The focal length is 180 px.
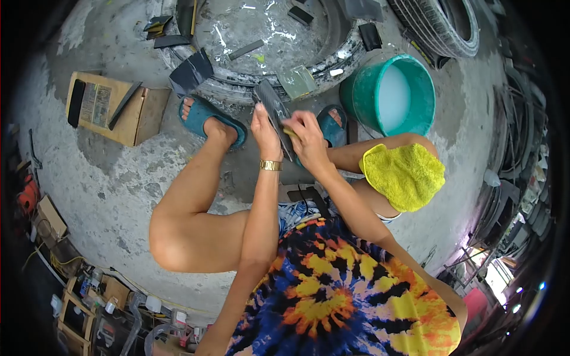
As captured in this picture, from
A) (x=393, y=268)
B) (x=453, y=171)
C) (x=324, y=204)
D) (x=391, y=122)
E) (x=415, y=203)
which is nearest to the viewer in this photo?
(x=393, y=268)

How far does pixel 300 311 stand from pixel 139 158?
2.467 ft

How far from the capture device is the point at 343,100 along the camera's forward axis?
60.1cm

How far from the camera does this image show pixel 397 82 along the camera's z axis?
0.506m

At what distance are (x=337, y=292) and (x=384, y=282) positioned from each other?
7.3cm

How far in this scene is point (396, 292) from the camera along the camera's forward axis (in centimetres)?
17.6

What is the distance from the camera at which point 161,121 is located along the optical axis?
52.5cm

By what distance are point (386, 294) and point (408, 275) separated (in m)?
0.053

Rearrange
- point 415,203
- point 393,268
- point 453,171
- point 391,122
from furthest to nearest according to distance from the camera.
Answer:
point 453,171, point 391,122, point 415,203, point 393,268

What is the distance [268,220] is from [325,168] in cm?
16.0

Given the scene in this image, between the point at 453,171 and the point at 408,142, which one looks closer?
the point at 408,142

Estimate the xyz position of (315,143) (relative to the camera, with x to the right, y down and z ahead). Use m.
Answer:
(0.060, -0.063, 0.349)

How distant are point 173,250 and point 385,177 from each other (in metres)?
0.411

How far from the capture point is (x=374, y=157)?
347mm

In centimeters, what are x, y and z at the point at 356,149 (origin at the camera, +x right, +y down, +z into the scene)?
(18.9, -6.9, 44.6)

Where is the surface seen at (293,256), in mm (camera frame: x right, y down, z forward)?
(18, 150, 315)

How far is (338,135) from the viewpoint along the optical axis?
0.634 metres

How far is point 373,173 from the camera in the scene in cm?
34.8

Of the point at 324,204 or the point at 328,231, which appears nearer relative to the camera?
the point at 328,231

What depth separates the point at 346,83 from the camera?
0.539 metres

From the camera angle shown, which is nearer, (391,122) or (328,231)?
(328,231)

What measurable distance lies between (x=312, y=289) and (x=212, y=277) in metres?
1.002

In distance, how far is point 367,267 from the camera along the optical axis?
0.751 feet
